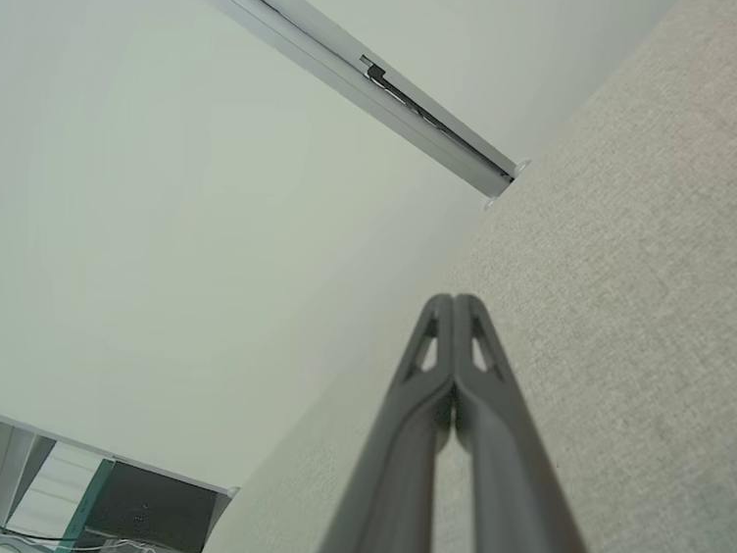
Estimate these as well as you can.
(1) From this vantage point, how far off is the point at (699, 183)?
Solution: roughly 7.5 in
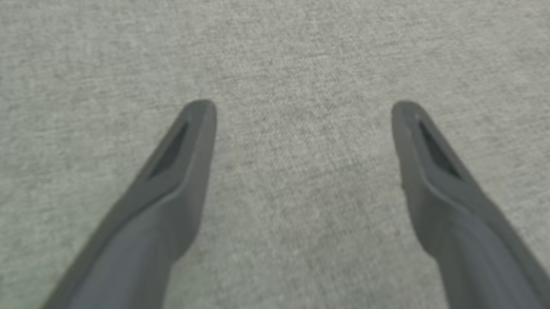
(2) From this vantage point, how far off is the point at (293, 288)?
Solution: roughly 4.2 in
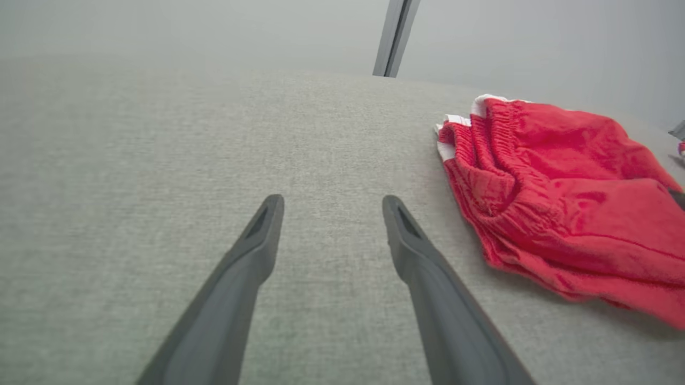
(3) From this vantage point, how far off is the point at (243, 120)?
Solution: roughly 8.5 in
